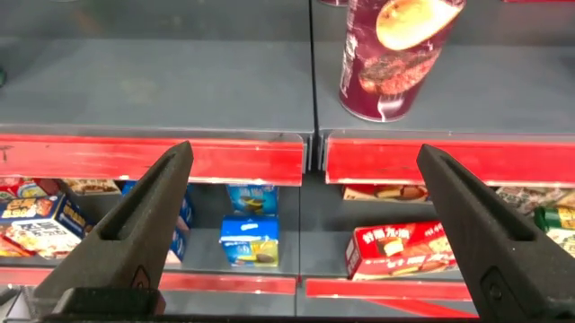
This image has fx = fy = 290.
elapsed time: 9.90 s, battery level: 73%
Along the viewing direction, how far away is pixel (169, 82)?

From where the picture was taken, pixel (169, 82) is about 29.3 cm away.

Quick check: how far is pixel (172, 188) from the maroon chip can at pixel (395, 54)?

The distance separating pixel (172, 188) and the maroon chip can at pixel (395, 54) is roughly 17.6 cm.

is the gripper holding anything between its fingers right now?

no, it's empty

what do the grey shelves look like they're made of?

painted metal

Is the maroon chip can at pixel (395, 54) nearer the camera than pixel (196, 195), or is it the reverse?

Comparing the maroon chip can at pixel (395, 54) and pixel (196, 195), the smaller distance from the camera belongs to the maroon chip can at pixel (395, 54).

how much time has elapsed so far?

9.90 s have elapsed so far.

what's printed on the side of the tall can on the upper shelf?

it has a picture of a pale oval chip above some reddish-brown food on a dark maroon background.

In this picture, how far from the camera is pixel (25, 207)?

The z-distance from the camera to pixel (25, 207) is 48.2 cm.

